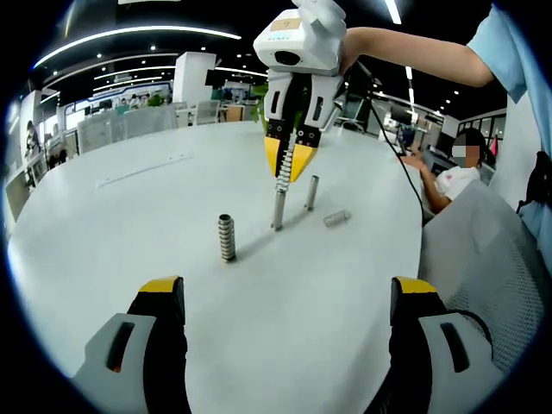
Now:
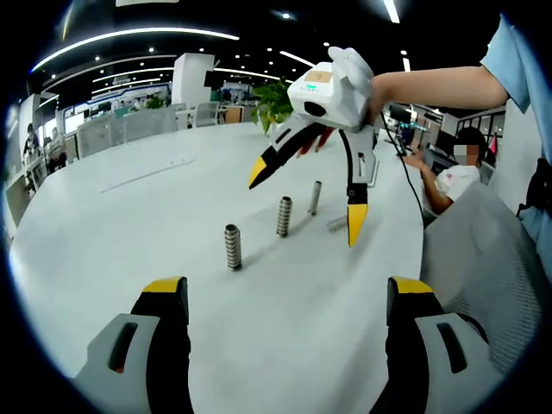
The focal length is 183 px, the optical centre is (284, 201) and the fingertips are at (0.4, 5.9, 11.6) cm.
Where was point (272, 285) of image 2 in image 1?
[266, 278]
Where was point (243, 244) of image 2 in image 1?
[237, 235]
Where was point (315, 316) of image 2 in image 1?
[310, 311]
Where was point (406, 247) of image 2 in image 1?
[405, 244]
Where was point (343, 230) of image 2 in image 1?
[341, 225]
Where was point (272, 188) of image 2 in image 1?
[270, 183]
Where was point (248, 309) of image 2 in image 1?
[242, 302]
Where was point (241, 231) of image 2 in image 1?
[234, 221]
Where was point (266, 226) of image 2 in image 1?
[263, 219]
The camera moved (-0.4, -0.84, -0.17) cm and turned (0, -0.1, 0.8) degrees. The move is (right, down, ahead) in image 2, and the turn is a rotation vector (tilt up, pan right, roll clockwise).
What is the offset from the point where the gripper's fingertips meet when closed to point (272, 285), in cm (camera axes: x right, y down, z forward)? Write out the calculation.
Match in image 1: (266, 278)
Lens distortion: small
With the camera's turn undone = (266, 278) rotated by (0, 0.1, -0.8) degrees = (267, 278)
Disparity in y = 278 - 285 = -7 px, too small to triangulate
Depth: about 17.6 cm
Right of the camera: about -1.2 cm
Down from the camera: about 8.8 cm
From the fingertips = (right, down, depth) - fingertips = (-1.2, 8.8, 17.6) - (0.4, 5.9, 11.6) = (-1.6, 2.9, 6.0) cm
Would the fingertips close on that exact spot? no
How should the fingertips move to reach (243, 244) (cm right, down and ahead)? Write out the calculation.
Match in image 1: (237, 235)
Lens distortion: small
With the camera's turn undone = (237, 235) rotated by (0, 0.1, -0.8) degrees = (238, 236)
Disparity in y = 236 - 244 = -8 px, too small to triangulate
Depth: about 22.4 cm
Right of the camera: about -5.1 cm
Down from the camera: about 5.4 cm
From the fingertips = (right, down, depth) - fingertips = (-5.1, 5.4, 22.4) - (0.4, 5.9, 11.6) = (-5.5, -0.5, 10.8) cm
Would the fingertips close on that exact spot? no
